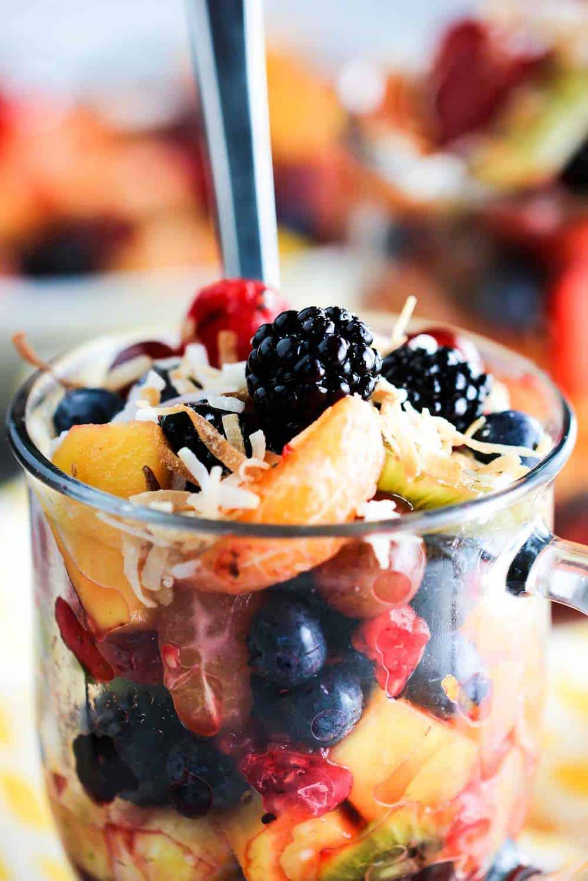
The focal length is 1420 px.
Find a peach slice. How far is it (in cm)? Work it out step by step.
Location: (90, 533)
Edges: (95, 632), (111, 424)
Size in pixels = √((111 − 95)² + (632 − 424)²) = 209 px
True size ≈ 3.3 cm
Depth = focal length × true size / size in pixels = 1420 × 3.3 / 209 = 22.4 cm
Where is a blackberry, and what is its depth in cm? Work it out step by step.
Location: (307, 367)
Edges: (259, 413), (362, 321)
Size in pixels = √((362 − 259)² + (413 − 321)²) = 138 px
True size ≈ 2.2 cm
Depth = focal length × true size / size in pixels = 1420 × 2.2 / 138 = 22.6 cm
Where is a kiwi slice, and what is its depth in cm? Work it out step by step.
Location: (420, 485)
Edges: (381, 472), (474, 498)
Size in pixels = √((474 − 381)² + (498 − 472)²) = 97 px
True size ≈ 1.5 cm
Depth = focal length × true size / size in pixels = 1420 × 1.5 / 97 = 22.0 cm
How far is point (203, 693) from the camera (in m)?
0.212
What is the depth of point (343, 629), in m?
0.209
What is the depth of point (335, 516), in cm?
20.8
